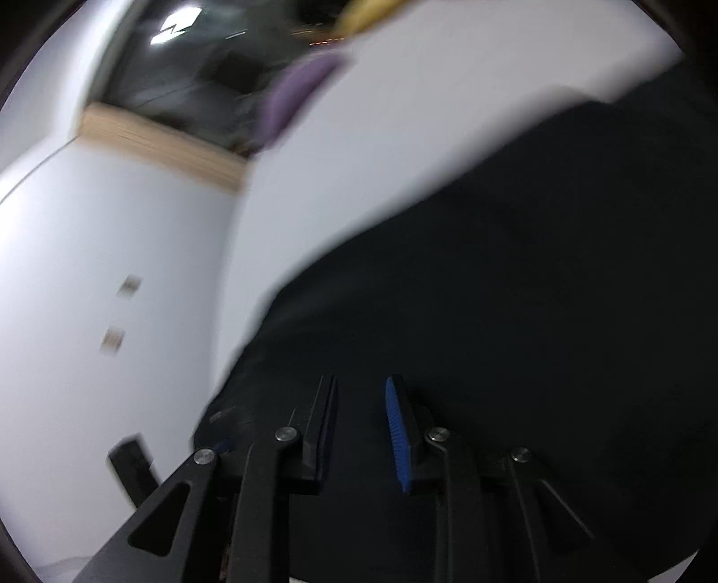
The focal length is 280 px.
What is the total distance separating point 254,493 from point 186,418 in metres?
1.318

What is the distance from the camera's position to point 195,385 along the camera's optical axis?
3.773ft

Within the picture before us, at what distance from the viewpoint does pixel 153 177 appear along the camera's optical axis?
64.85 inches

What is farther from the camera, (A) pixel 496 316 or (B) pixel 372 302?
(B) pixel 372 302

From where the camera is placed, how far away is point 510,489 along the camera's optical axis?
56 mm

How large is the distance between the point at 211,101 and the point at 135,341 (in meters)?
2.659

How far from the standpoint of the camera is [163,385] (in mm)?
1020

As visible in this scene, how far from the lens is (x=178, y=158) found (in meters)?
1.837

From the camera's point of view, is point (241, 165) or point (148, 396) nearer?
point (148, 396)

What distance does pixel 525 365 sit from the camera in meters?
0.088

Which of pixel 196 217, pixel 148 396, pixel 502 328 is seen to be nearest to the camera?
pixel 502 328

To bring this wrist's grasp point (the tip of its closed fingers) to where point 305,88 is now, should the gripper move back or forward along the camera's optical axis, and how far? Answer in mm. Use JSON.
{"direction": "forward", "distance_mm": 534}

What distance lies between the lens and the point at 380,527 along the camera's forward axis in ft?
0.322

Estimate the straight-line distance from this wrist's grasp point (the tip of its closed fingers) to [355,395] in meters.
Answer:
0.016

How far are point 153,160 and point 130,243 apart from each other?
118.4 cm

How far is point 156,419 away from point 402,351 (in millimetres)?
1288

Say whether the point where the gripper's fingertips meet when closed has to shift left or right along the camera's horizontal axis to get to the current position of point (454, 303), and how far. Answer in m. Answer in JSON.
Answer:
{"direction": "right", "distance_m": 0.042}

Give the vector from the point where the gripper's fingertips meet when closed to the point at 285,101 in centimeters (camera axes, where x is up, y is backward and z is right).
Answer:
(71.3, -55.1, -24.3)

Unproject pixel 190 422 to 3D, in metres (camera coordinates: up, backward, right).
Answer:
(-0.515, -1.020, -0.781)

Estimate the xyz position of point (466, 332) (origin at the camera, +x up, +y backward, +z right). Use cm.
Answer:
(-1.0, -11.2, 4.6)

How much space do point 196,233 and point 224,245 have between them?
0.248 m

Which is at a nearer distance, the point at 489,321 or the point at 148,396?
the point at 489,321

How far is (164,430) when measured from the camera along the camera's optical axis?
0.900 metres

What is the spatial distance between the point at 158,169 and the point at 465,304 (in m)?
2.779

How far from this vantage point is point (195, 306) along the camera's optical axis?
4.613ft

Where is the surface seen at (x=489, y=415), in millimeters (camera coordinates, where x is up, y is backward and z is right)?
(-41, -93, 50)

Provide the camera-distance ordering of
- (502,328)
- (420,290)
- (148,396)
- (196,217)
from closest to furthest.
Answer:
(502,328) → (420,290) → (148,396) → (196,217)
